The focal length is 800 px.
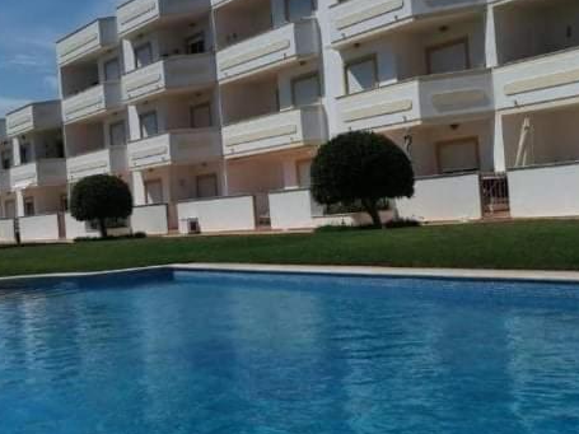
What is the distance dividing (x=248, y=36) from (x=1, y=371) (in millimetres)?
27839

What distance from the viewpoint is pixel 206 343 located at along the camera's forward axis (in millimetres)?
10171

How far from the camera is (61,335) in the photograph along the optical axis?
11.2 meters

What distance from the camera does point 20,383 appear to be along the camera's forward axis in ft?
27.1

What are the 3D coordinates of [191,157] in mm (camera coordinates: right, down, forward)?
(-4297, -2623, 34717)

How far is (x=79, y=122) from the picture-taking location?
4421 cm

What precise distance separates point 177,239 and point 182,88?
10.7m

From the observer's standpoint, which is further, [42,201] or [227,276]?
[42,201]

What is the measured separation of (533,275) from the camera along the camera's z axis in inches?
470

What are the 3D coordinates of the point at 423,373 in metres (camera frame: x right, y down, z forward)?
(1.27, 1.51, 7.94)

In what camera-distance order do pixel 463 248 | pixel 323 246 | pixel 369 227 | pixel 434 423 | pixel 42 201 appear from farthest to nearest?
pixel 42 201, pixel 369 227, pixel 323 246, pixel 463 248, pixel 434 423

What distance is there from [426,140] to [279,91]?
26.2ft

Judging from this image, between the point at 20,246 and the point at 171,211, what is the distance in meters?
7.76

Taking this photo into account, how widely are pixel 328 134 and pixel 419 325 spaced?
19.8m

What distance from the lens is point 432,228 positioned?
19.8 meters

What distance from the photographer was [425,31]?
2708cm

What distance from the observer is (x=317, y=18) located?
3014cm

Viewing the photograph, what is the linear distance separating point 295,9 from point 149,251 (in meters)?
13.5

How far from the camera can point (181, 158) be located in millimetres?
34736

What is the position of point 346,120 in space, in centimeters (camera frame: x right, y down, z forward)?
(196, -337, 2809)

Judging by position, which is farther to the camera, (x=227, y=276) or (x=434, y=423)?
(x=227, y=276)

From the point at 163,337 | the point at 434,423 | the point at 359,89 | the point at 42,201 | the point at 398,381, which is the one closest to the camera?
the point at 434,423
